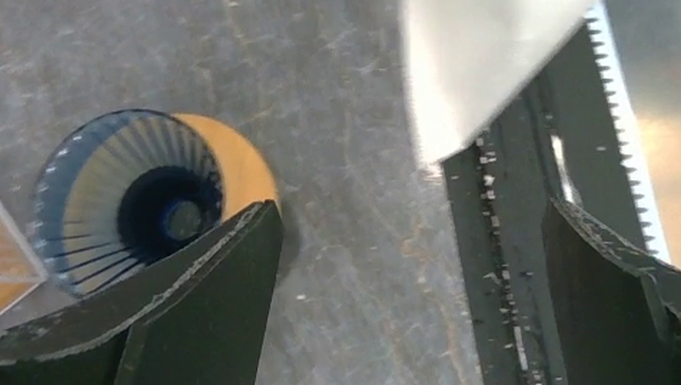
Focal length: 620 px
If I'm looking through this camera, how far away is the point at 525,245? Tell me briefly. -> Maybe 47.3 cm.
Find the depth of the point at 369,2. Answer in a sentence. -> I'd say 52.2 cm.
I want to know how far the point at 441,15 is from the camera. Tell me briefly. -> Close to 10.0 cm.
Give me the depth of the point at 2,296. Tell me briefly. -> Looks like 51.1 cm.
